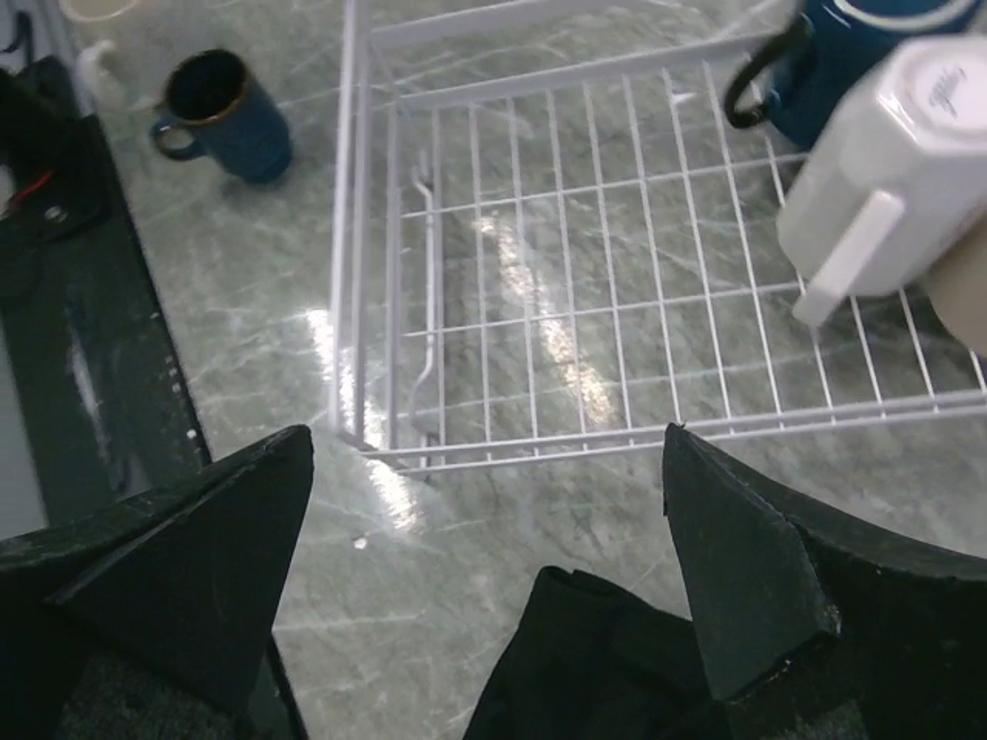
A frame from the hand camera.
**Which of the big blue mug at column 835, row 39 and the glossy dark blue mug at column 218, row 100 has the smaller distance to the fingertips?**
the big blue mug

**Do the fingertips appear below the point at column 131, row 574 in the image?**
no

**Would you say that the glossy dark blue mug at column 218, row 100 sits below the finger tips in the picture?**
no

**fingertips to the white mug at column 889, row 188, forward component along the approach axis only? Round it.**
14 centimeters

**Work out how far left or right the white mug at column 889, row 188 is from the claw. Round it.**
right: 17 centimeters

